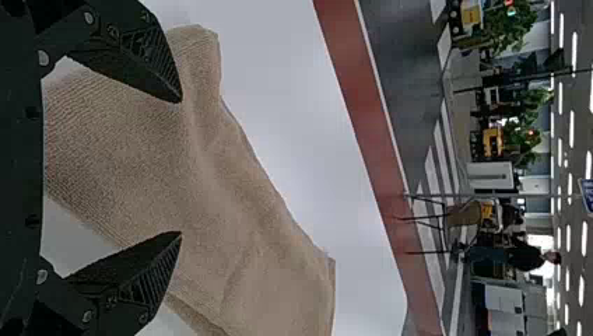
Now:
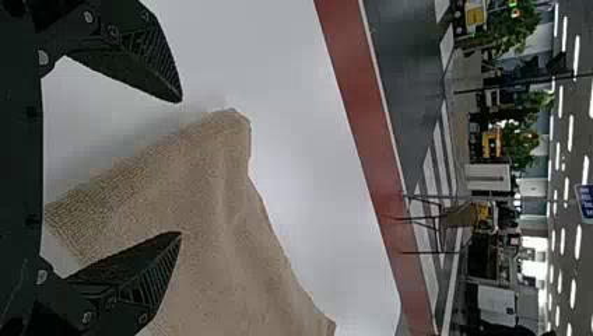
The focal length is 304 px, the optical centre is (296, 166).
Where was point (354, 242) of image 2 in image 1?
[358, 235]
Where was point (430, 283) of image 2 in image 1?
[435, 283]
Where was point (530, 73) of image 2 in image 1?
[529, 70]
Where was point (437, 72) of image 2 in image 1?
[435, 71]
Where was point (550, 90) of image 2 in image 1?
[549, 87]
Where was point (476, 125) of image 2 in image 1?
[476, 123]
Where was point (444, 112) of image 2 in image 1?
[443, 112]
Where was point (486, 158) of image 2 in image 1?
[487, 157]
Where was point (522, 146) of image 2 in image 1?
[523, 143]
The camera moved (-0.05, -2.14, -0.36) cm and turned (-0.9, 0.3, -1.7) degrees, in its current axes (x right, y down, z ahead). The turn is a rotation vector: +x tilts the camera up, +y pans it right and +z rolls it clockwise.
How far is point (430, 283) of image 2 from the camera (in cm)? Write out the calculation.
Same point in image 1: (435, 283)
Lens distortion: small
Corrected for the turn = (435, 283) rotated by (0.9, -0.3, 1.7) degrees = (429, 281)
Parallax in y = 281 - 283 = -2 px, too small to triangulate
Depth ≈ 458.8 cm
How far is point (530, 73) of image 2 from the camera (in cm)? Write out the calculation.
Same point in image 1: (529, 70)
Lens distortion: small
Corrected for the turn = (529, 70) rotated by (0.9, -0.3, 1.7) degrees = (530, 72)
Parallax in y = 72 - 73 = -1 px, too small to triangulate
Depth ≈ 553.4 cm
